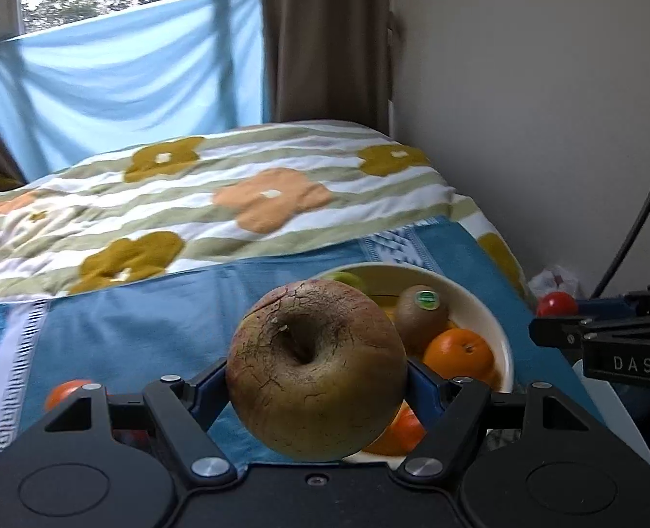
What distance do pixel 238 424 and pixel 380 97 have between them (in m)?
1.454

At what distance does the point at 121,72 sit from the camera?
3.900ft

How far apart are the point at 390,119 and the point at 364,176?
64.9 centimetres

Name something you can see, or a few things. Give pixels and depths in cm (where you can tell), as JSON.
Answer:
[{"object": "big brownish cracked apple", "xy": [316, 368], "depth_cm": 11.2}, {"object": "orange", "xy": [65, 388]}, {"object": "cream bowl", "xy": [501, 337], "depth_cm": 28.2}]

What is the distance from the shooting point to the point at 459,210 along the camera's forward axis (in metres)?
0.814

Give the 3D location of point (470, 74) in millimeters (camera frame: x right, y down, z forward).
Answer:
(451, -592, 946)

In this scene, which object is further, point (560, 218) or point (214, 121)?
point (214, 121)

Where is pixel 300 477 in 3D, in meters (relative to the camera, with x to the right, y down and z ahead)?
(-0.005, 0.040, 0.059)

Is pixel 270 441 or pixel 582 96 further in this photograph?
pixel 582 96

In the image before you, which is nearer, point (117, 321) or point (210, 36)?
point (117, 321)

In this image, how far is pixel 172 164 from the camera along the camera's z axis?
1045mm

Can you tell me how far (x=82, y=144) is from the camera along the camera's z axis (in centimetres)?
128.4

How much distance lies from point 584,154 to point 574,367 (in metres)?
0.640

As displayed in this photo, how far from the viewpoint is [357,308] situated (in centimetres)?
12.6

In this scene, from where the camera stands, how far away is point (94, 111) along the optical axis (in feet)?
4.037

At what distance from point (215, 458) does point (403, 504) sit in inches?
1.46

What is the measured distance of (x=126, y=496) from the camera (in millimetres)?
46

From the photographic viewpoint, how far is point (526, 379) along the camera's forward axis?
0.919 feet
